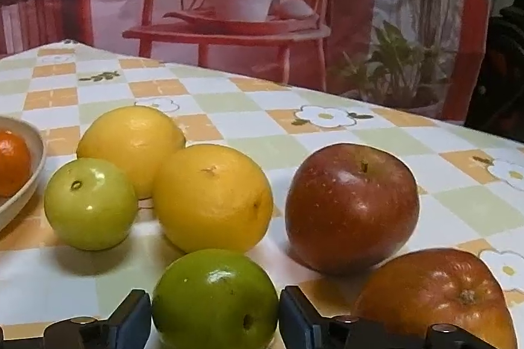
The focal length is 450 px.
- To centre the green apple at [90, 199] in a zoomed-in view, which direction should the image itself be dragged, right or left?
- right
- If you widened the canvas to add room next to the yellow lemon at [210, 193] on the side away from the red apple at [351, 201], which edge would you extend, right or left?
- left
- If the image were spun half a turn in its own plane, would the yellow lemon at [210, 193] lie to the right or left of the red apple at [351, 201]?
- right
